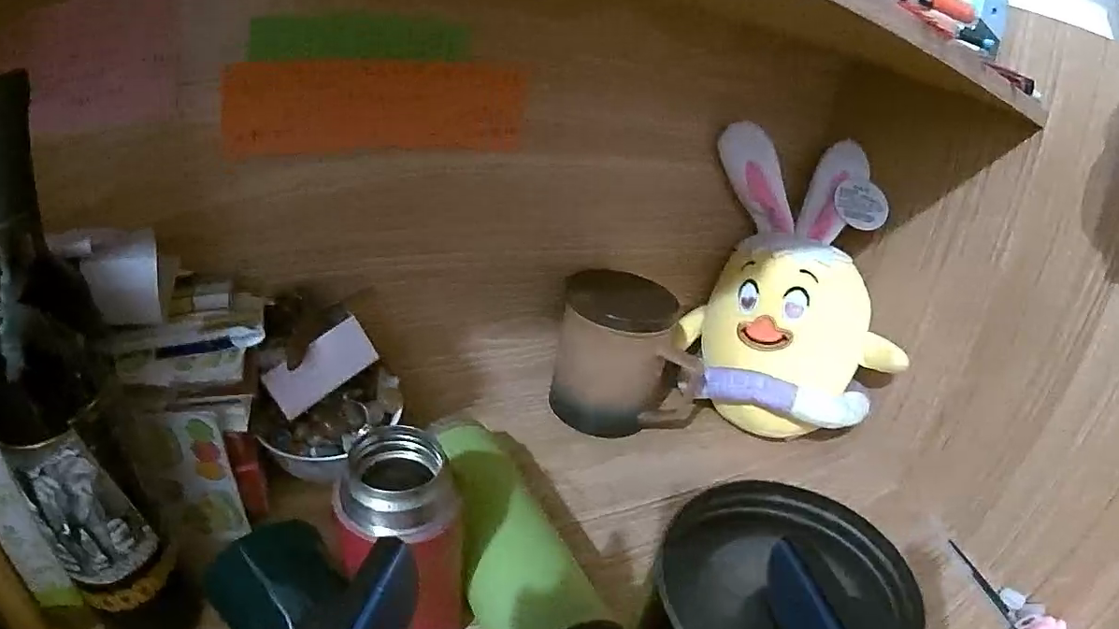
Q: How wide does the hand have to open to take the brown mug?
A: 11.2 centimetres
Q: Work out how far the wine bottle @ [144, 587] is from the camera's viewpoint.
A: 20.8 centimetres
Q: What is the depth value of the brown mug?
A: 42.2 centimetres
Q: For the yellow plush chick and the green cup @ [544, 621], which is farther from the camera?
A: the yellow plush chick
